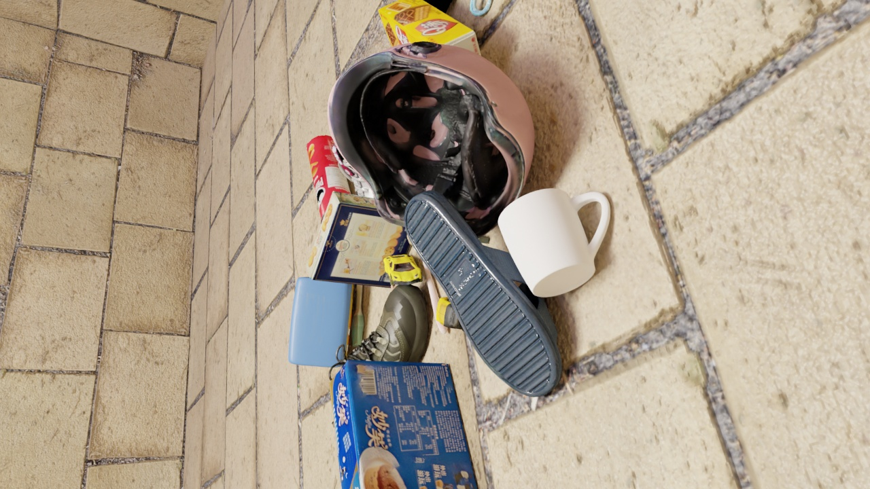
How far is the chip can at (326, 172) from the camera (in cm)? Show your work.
Edge pixels: (307, 143), (323, 216)
Real size parallel to the image plane ≈ 15.1 cm
Size in the image = √((323 − 307)² + (216 − 143)²) = 75 px
Focal length ≈ 620 px
Distance = focal length × real size ÷ size in the image = 620 × 15.1 ÷ 75 = 124.8 cm
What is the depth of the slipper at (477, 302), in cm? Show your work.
Edge pixels: (423, 192), (549, 393)
Real size parallel to the image plane ≈ 26.8 cm
Size in the image = √((549 − 423)² + (393 − 192)²) = 237 px
Distance = focal length × real size ÷ size in the image = 620 × 26.8 ÷ 237 = 70.1 cm
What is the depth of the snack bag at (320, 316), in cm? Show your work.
Edge pixels: (325, 281), (316, 366)
Real size parallel to the image plane ≈ 16.0 cm
Size in the image = √((325 − 316)² + (366 − 281)²) = 85 px
Distance = focal length × real size ÷ size in the image = 620 × 16.0 ÷ 85 = 116.7 cm
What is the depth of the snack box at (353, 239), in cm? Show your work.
Edge pixels: (372, 199), (343, 282)
Real size parallel to the image plane ≈ 13.9 cm
Size in the image = √((372 − 343)² + (282 − 199)²) = 88 px
Distance = focal length × real size ÷ size in the image = 620 × 13.9 ÷ 88 = 97.9 cm
